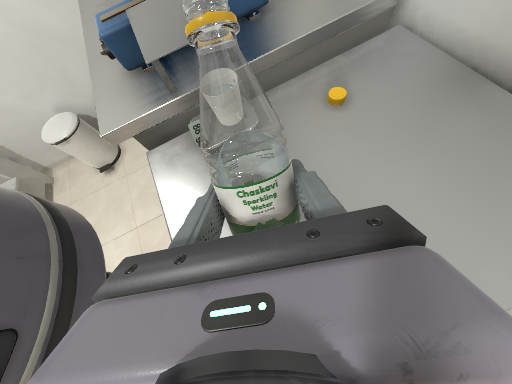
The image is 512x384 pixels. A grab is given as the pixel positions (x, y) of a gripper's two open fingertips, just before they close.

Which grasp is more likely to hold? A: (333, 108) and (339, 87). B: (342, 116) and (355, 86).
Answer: A

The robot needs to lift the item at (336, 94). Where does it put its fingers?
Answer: [[321, 96], [352, 100]]

